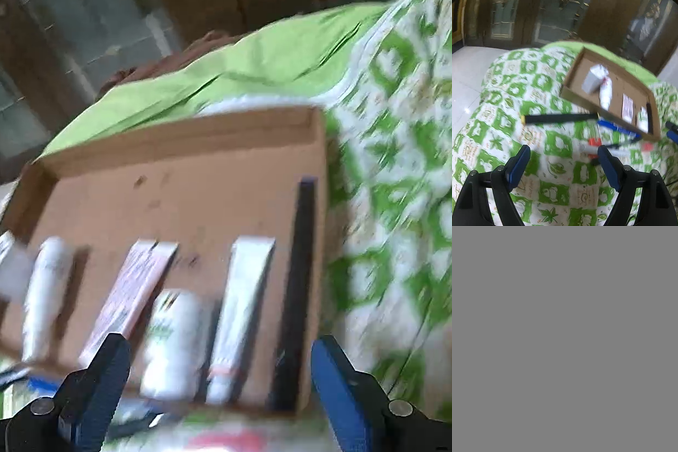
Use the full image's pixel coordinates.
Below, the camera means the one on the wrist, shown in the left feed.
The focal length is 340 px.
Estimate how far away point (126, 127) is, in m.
0.323
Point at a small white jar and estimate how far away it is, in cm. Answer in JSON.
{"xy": [174, 340], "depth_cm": 17.6}
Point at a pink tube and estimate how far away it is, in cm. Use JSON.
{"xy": [136, 296], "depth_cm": 22.2}
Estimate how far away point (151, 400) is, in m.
0.163
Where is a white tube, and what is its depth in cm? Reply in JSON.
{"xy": [243, 307], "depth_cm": 19.5}
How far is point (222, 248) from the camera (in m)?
0.228
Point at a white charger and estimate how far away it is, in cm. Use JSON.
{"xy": [4, 263], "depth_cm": 23.0}
